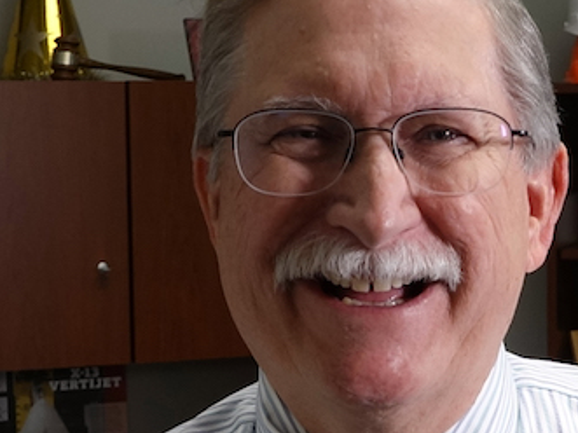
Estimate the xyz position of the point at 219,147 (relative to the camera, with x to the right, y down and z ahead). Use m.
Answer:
(-0.05, -0.05, 1.00)

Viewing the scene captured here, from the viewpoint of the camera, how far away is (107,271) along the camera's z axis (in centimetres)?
235

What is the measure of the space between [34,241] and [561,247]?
3.30 ft

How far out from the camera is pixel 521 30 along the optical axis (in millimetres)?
1028

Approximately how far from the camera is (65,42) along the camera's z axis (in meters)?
2.38

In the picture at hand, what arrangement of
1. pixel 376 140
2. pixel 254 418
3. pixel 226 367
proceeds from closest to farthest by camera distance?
pixel 376 140
pixel 254 418
pixel 226 367

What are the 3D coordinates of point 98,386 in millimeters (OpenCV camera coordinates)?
(-385, 347, 2712)

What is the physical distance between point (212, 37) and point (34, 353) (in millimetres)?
1403

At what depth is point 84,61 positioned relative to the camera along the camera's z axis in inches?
93.7

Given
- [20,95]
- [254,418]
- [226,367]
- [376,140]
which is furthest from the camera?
[226,367]

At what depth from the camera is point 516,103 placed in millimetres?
1004

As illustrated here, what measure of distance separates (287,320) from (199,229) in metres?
1.45

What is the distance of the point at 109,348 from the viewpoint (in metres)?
2.36

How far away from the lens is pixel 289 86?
945 mm

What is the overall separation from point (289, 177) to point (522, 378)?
1.07 ft

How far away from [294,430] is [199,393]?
1772 millimetres

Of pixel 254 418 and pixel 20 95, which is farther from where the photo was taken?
pixel 20 95

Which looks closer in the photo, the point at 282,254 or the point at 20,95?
the point at 282,254

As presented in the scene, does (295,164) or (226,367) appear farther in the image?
(226,367)

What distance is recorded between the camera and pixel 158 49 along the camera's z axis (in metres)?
2.67

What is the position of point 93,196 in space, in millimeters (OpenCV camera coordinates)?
(-339, -34, 2339)

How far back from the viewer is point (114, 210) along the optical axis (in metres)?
2.35

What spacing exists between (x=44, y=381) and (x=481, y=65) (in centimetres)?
187
